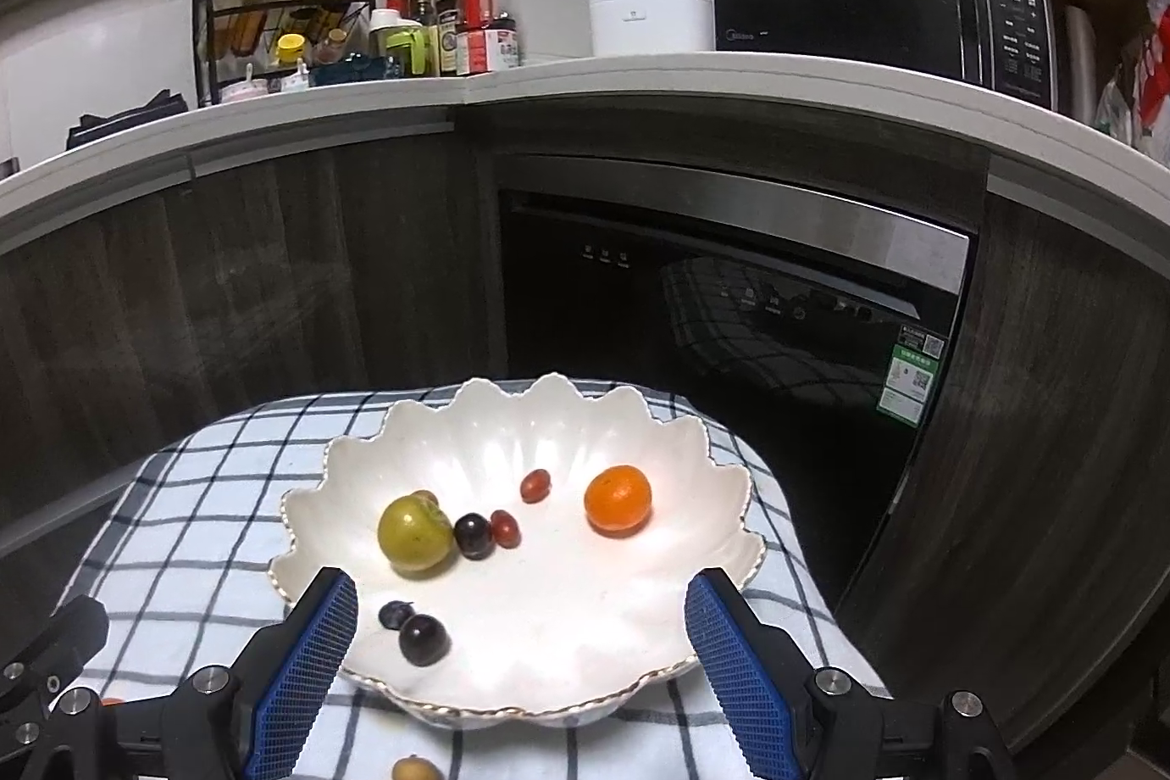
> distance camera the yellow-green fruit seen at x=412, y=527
around 309 millimeters
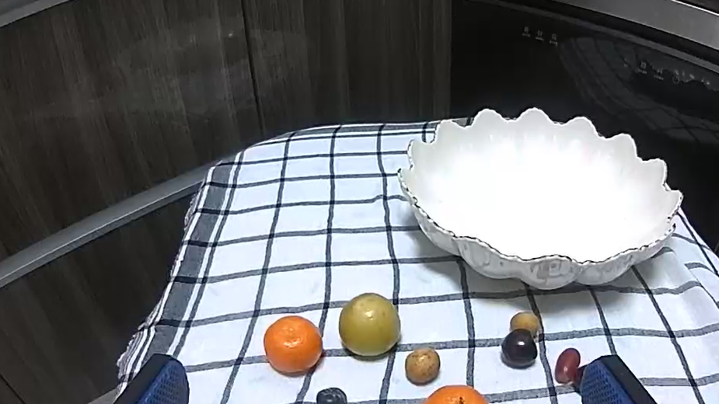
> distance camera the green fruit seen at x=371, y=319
around 349 millimeters
